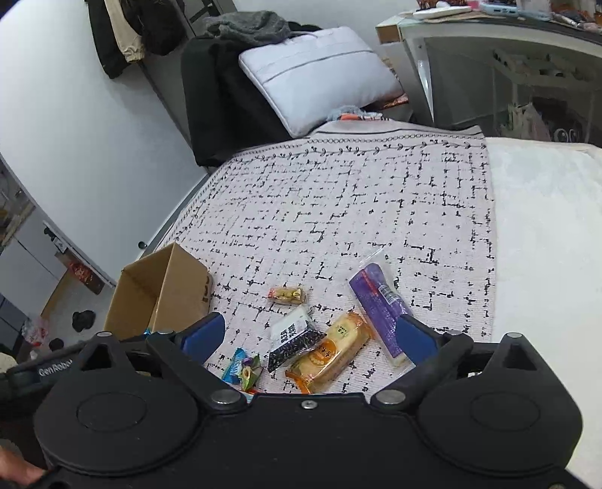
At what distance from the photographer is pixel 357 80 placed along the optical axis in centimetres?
62.1

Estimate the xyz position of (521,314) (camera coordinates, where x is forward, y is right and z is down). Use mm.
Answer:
(228, 225, 70)

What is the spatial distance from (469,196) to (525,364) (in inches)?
13.48

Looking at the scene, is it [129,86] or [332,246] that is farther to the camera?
[129,86]

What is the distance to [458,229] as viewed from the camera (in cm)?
32.1

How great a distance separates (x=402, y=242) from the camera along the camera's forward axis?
34.0 centimetres

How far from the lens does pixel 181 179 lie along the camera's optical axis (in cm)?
155.9

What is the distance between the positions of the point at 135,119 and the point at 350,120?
131.5 cm

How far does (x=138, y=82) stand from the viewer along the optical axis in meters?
1.157

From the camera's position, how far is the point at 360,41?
0.656 metres

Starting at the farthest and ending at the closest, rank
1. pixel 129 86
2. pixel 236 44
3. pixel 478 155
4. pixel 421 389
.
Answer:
1. pixel 129 86
2. pixel 236 44
3. pixel 478 155
4. pixel 421 389

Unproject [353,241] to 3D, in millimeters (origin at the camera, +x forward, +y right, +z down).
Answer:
(376, 60, -9)

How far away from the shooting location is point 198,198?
2.082ft

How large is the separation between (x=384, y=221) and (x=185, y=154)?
1552mm

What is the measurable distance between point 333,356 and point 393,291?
0.088 m

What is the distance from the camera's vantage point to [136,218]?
1.331m

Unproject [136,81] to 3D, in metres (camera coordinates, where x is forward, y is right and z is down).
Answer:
(1.147, -0.965, -0.930)

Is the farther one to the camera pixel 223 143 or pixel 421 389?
pixel 223 143

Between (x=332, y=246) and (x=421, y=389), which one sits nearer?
(x=421, y=389)

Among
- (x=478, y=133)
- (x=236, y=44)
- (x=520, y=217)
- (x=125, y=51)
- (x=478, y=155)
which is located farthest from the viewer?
(x=125, y=51)

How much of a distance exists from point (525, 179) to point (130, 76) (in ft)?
5.741

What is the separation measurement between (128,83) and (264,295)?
152.7 cm

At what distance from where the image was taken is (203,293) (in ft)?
1.306
